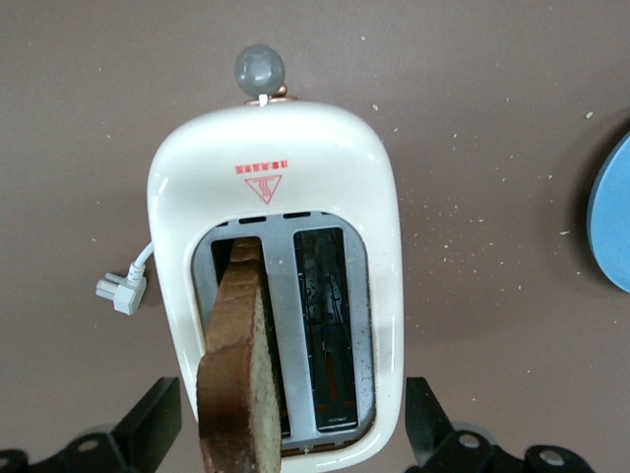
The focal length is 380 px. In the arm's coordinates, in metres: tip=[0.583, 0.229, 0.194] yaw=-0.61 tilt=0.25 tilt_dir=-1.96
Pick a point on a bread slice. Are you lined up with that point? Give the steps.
Bread slice: at (237, 383)
Going straight down, the gripper lands at: (294, 327)
Gap right in the image ≈ -0.021 m
Gap up in the image ≈ 0.015 m (as if seen from straight overhead; perspective puts the point's pixel below the landing spot)
Image right, in the arm's axes = (cos(yaw), sin(yaw)) = (cos(-0.61), sin(-0.61)) = (0.820, -0.573)
Image up, in the arm's axes = (-sin(yaw), cos(yaw)) = (0.573, 0.820)
Move = gap right * image right + gap up * image up = -0.021 * (0.820, -0.573) + 0.015 * (0.573, 0.820) = (-0.009, 0.024) m
Goal = tip + move = (0.583, 0.229) + (-0.009, 0.024) = (0.574, 0.253) m
Length of the move = sqrt((-0.009)^2 + 0.024^2) = 0.026 m
Lined up (within 0.02 m)? 0.026 >= 0.02, so no
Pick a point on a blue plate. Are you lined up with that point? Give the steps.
Blue plate: at (608, 204)
Going straight down, the gripper lands at: (294, 327)
Gap right in the image ≈ 0.299 m
Gap up in the image ≈ 0.023 m
Image right, in the arm's axes = (cos(yaw), sin(yaw)) = (cos(-0.61), sin(-0.61)) = (0.820, -0.573)
Image up, in the arm's axes = (-sin(yaw), cos(yaw)) = (0.573, 0.820)
Move = gap right * image right + gap up * image up = 0.299 * (0.820, -0.573) + 0.023 * (0.573, 0.820) = (0.258, -0.152) m
Goal = tip + move = (0.583, 0.229) + (0.258, -0.152) = (0.841, 0.077) m
Length of the move = sqrt(0.258^2 + (-0.152)^2) = 0.299 m
Lined up (within 0.02 m)? 0.299 >= 0.02, so no
